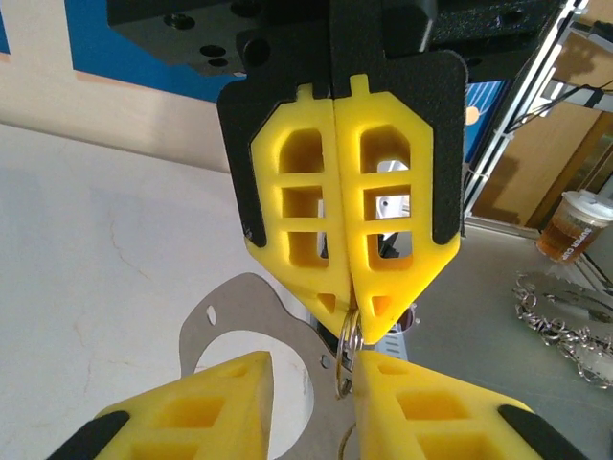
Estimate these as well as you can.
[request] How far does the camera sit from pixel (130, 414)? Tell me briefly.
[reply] Relative to the camera, pixel (130, 414) sits at a depth of 0.064 meters.
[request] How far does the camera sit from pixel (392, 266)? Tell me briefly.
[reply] Relative to the camera, pixel (392, 266) sits at a depth of 0.090 meters.
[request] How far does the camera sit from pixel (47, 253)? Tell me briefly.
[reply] Relative to the camera, pixel (47, 253) sits at a depth of 0.490 meters.
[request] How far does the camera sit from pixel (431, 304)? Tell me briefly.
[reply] Relative to the camera, pixel (431, 304) sits at a depth of 0.571 meters.
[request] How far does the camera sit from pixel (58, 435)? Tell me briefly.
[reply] Relative to the camera, pixel (58, 435) sits at a depth of 0.328 meters.
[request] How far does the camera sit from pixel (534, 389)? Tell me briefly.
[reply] Relative to the camera, pixel (534, 389) sits at a depth of 0.480 meters.
